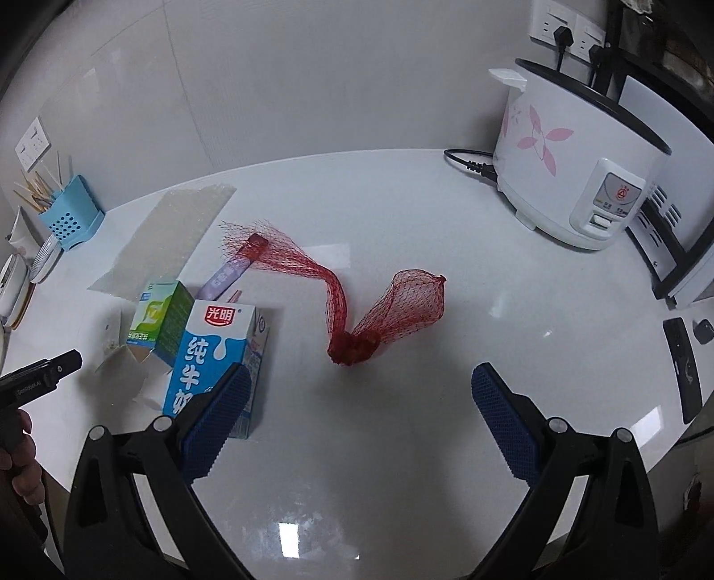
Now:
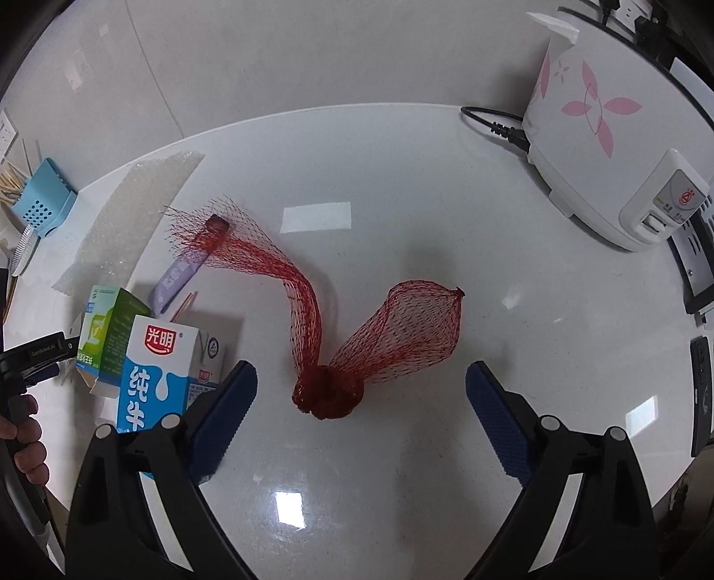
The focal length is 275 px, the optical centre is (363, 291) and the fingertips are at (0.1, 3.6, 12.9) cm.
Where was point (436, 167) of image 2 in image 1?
[425, 199]
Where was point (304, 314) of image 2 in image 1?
[333, 299]
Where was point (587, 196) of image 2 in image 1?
[543, 210]
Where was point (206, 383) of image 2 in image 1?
[254, 350]
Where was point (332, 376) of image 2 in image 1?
[355, 338]
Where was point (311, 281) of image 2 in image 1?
[338, 277]
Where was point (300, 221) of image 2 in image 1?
[325, 239]
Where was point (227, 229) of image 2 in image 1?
[267, 244]
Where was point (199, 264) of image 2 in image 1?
[243, 270]
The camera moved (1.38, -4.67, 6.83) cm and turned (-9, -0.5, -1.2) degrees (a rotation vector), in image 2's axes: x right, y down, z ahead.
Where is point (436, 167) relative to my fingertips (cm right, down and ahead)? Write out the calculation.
In image 1: (425, 199)
Lens distortion: too large to triangulate
Estimated depth ~ 24.7 cm
Right of the camera ~ 7.2 cm
Down from the camera ~ -12.2 cm
From the fingertips = (right, down, depth) - fingertips = (7.2, -12.2, 24.7) - (0.1, 3.6, 12.9) = (7.1, -15.8, 11.8) cm
Is that point where the fingertips would close? no
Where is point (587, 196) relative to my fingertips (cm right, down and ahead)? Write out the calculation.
In image 1: (543, 210)
Lens distortion: too large to triangulate
Estimated depth ~ 17.6 cm
Right of the camera ~ 20.2 cm
Down from the camera ~ -8.5 cm
From the fingertips = (right, down, depth) - fingertips = (20.2, -8.5, 17.6) - (0.1, 3.6, 12.9) = (20.1, -12.1, 4.7) cm
Is that point where the fingertips would close? no
